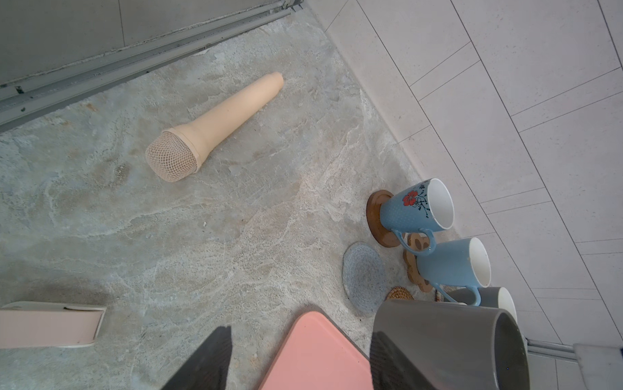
1. Does the grey-blue coaster at (363, 277) lie beyond 54 centimeters of the camera? True or false?
false
2. Any idea how far the spot at (502, 152) is from the spot at (131, 195) (cm)? A rough figure will do.
~68 centimeters
3. Is the spot at (542, 322) at less than 30 centimeters from the camera? True or false?
false
4. depth of the spot at (94, 237)
Report lengths in cm. A rough figure will do.
~21 centimeters
